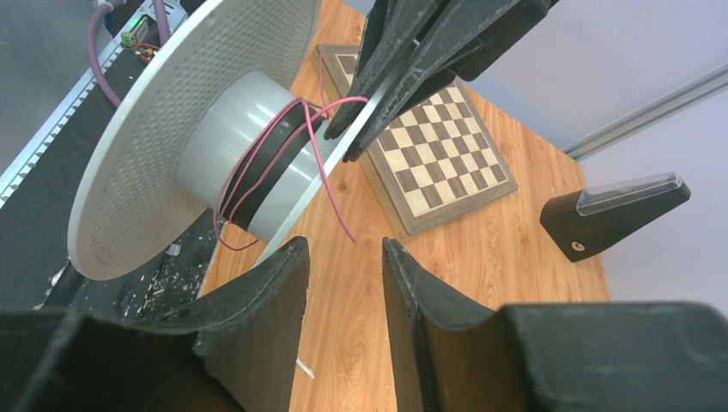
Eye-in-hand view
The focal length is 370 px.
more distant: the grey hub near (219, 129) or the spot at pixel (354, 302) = the spot at pixel (354, 302)
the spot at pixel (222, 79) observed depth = 16 cm
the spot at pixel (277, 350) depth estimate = 9 cm
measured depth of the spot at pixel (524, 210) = 66 cm
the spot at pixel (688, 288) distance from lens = 60 cm
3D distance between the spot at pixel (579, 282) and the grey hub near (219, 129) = 69 cm
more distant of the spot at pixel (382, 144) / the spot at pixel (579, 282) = the spot at pixel (579, 282)
